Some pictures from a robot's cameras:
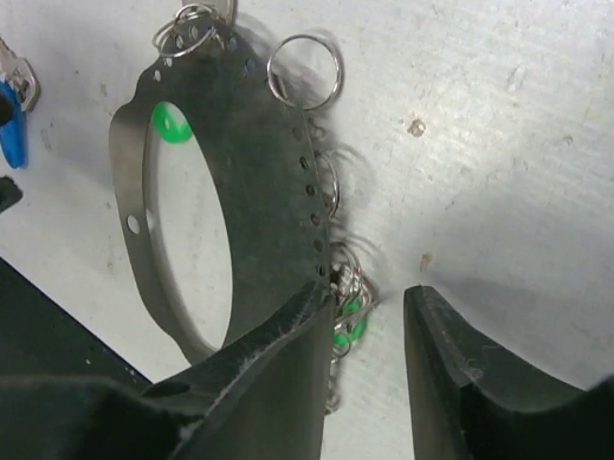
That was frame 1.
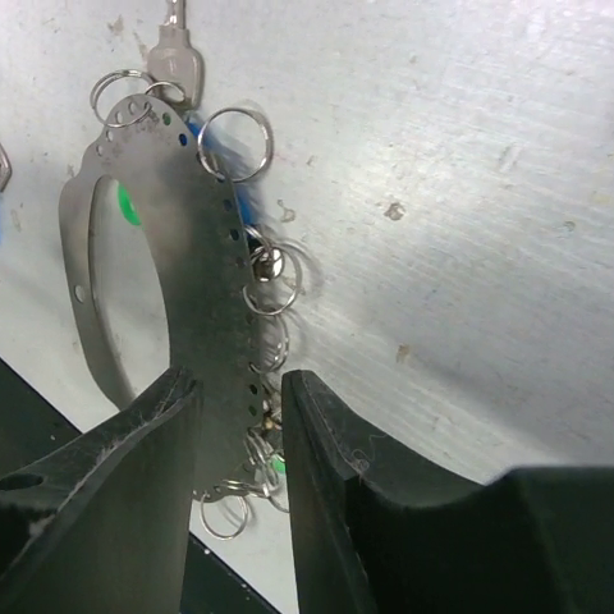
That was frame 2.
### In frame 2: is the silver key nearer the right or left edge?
left

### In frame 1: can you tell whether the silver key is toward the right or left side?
left

